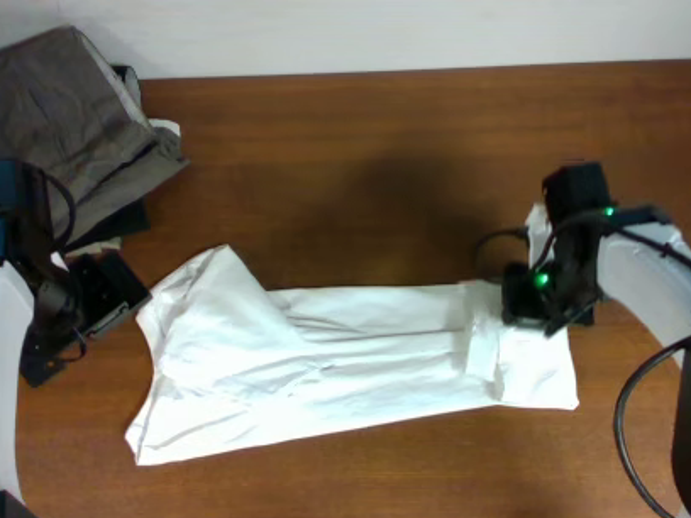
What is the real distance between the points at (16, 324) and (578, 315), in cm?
57.1
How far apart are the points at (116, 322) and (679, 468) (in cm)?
50.4
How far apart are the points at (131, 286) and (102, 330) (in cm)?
5.0
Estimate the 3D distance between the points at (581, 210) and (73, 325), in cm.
48.5
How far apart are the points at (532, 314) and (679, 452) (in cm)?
31.7
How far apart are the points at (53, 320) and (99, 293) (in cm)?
6.2
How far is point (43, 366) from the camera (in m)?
0.702
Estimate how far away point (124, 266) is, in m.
0.747
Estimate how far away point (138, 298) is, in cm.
73.8
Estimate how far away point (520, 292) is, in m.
0.837
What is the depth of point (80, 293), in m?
0.687
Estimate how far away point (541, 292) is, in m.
0.815
